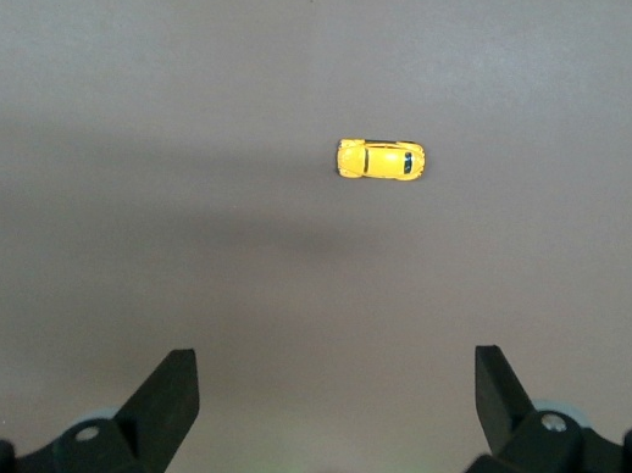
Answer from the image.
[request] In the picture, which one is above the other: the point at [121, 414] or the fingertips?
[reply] the fingertips
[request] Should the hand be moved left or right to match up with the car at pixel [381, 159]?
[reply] right
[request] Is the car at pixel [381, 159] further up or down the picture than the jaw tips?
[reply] up
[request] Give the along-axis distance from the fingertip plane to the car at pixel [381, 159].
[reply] 41 cm
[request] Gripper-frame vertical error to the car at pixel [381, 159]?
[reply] up: 4 cm
